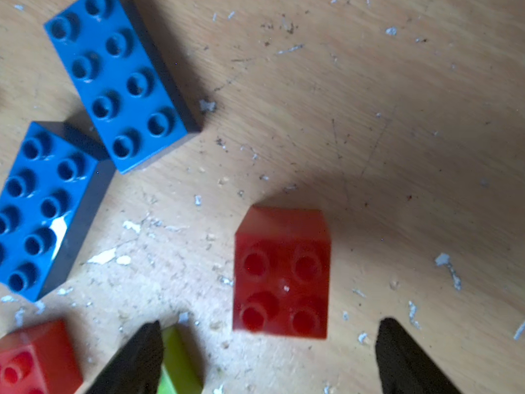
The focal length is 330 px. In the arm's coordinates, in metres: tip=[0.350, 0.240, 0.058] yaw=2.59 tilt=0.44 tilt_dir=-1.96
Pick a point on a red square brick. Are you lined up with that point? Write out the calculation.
Red square brick: at (280, 271)
Where the gripper would land: (264, 323)
Gap right in the picture ≈ 0.006 m
Gap up in the picture ≈ 0.015 m
Picture right, in the arm's axes = (cos(yaw), sin(yaw)) = (cos(2.59), sin(2.59)) = (-0.852, 0.524)
Picture up, in the arm's axes = (-sin(yaw), cos(yaw)) = (-0.524, -0.852)
Move = gap right · picture right + gap up · picture up = 0.006 · (-0.852, 0.524) + 0.015 · (-0.524, -0.852) = (-0.013, -0.010) m
New position = tip + move = (0.350, 0.240) + (-0.013, -0.010) = (0.337, 0.230) m
Distance to move = √((-0.013)² + (-0.010)²) = 0.016 m
Lined up (within 0.02 m)? 0.016 < 0.02, so yes
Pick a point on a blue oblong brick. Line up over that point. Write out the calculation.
Blue oblong brick: at (42, 210)
Where the gripper would land: (264, 323)
Gap right in the picture ≈ -0.089 m
Gap up in the picture ≈ 0.028 m
Picture right, in the arm's axes = (cos(yaw), sin(yaw)) = (cos(2.59), sin(2.59)) = (-0.852, 0.524)
Picture up, in the arm's axes = (-sin(yaw), cos(yaw)) = (-0.524, -0.852)
Move = gap right · picture right + gap up · picture up = -0.089 · (-0.852, 0.524) + 0.028 · (-0.524, -0.852) = (0.061, -0.070) m
New position = tip + move = (0.350, 0.240) + (0.061, -0.070) = (0.411, 0.170) m
Distance to move = √(0.061² + (-0.070)²) = 0.093 m
Lined up to begin with (within 0.02 m)? 0.093 ≥ 0.02, so no
